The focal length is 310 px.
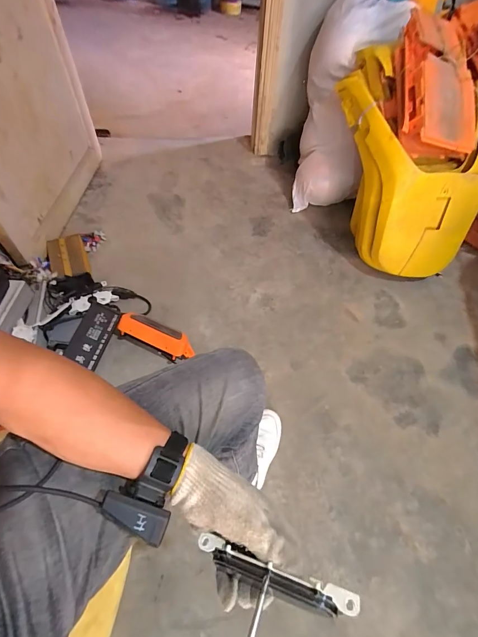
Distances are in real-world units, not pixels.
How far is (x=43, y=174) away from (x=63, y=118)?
307 millimetres

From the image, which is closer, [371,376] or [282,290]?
[371,376]

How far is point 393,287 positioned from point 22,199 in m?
1.301

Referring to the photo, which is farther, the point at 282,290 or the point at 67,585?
the point at 282,290

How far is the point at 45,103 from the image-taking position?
3.353 ft

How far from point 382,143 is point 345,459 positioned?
3.197ft

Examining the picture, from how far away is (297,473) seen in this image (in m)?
0.802

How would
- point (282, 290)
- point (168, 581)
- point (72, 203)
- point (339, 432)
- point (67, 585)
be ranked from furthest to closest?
1. point (72, 203)
2. point (282, 290)
3. point (339, 432)
4. point (168, 581)
5. point (67, 585)

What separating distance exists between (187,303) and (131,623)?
30.73 inches

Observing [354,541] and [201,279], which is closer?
[354,541]

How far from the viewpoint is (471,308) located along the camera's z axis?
3.969 feet

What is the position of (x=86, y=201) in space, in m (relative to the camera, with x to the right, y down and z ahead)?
(-0.689, -0.534, 1.371)

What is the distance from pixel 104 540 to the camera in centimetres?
34.5

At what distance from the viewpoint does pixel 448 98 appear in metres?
0.953

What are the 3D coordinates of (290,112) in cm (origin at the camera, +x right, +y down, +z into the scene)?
(27.6, -112.9, 167.9)

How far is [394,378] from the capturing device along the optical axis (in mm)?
968

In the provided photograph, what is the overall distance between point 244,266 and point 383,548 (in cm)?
92.8

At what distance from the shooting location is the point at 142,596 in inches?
26.33

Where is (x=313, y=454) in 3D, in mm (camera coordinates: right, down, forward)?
(188, 343, 830)

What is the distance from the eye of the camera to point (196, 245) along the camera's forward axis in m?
1.160

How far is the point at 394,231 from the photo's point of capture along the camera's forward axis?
1.101 metres

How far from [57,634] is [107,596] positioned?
9.6 cm

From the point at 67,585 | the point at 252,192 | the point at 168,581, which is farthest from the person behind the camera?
the point at 252,192
